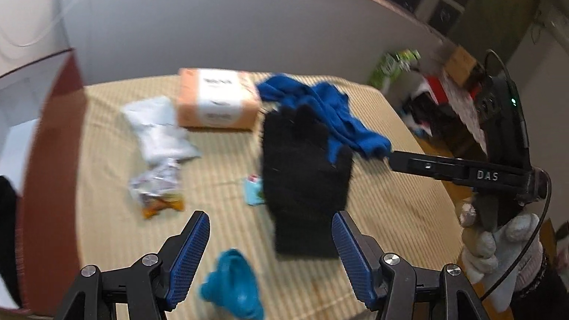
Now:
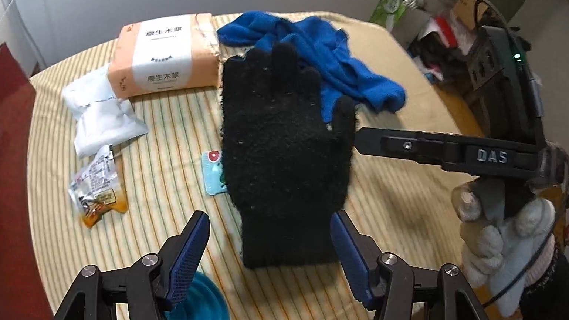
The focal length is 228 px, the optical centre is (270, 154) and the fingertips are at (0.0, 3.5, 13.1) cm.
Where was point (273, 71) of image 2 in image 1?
[296, 123]
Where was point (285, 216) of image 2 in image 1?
[304, 221]
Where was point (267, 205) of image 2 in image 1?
[291, 213]
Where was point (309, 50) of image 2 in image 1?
[321, 110]
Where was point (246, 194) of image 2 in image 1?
[278, 205]
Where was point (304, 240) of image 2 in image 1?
[317, 237]
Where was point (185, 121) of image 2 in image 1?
[230, 152]
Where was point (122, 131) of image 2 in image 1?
[181, 151]
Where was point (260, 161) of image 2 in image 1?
[288, 183]
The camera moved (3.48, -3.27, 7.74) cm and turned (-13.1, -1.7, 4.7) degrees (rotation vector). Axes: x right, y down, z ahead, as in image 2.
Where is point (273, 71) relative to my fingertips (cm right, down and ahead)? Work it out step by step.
Same point in image 1: (296, 123)
Lens distortion: small
Without the rotation = (296, 123) rotated by (13.1, 1.7, -4.7) degrees = (300, 64)
Parallax in x = 300 − 273 = 27 px
Pixels from centre = 300 − 270 = 30 px
Depth = (focal length × move right − pixels from centre × move ahead) ÷ parallax = (228 × 3.48 − 30 × 7.74) ÷ 27 = (793.44 − 232.2) ÷ 27 = 561.24 ÷ 27 = 20.8 cm
Right of the camera ≈ 0.3 cm
Down from the camera ≈ -8.0 cm
From the fingertips = (right, down, depth) − fingertips = (0.3, -8.0, 20.8) − (0.0, 3.5, 13.1) = (0.3, -11.5, 7.7) cm
Is that point where the fingertips would close? no
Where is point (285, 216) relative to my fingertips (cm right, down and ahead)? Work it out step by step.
Same point in image 1: (304, 221)
Lens distortion: small
Without the rotation = (304, 221) rotated by (13.1, 1.7, -4.7) degrees = (313, 164)
Parallax in y = 164 − 216 = -52 px
Pixels from centre = 164 − 154 = 10 px
Depth = (focal length × move down − pixels from centre × move ahead) ÷ parallax = (228 × (-3.27) − 10 × 7.74) ÷ (-52) = (-745.56 − 77.4) ÷ (-52) = -822.96 ÷ (-52) = 15.8 cm
Right of the camera = (x − centre x) × depth ÷ focal length = (285 − 270) × 15.8 ÷ 228 = 1.0 cm
Down from the camera = (y − centre y) × depth ÷ focal length = (216 − 154) × 15.8 ÷ 228 = 4.3 cm
From the fingertips = (right, down, depth) − fingertips = (1.0, 4.3, 15.8) − (0.0, 3.5, 13.1) = (1.0, 0.8, 2.7) cm
Is that point where the fingertips would close? no
